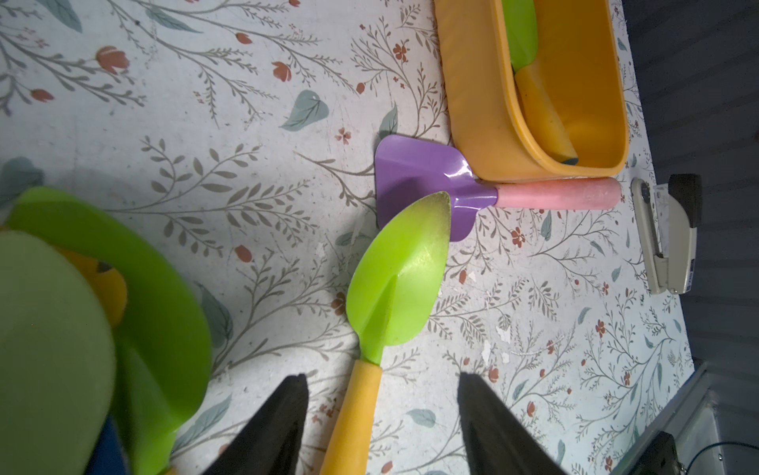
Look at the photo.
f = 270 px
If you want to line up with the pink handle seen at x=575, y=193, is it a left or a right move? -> Right, no doubt.
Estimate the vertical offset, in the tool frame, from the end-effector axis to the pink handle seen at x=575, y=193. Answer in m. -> Shift 0.023 m up.
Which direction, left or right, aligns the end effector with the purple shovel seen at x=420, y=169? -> right
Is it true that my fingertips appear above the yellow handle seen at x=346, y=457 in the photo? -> Yes.
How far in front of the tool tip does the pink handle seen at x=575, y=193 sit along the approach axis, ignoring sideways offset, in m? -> Something like 0.137 m.
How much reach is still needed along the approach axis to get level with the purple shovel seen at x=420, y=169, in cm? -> About 13.1 cm along the axis.
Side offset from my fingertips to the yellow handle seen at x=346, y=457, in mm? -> Probably 16 mm to the left.
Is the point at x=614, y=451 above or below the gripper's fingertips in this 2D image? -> In the 2D image, the point at x=614, y=451 is below the gripper's fingertips.
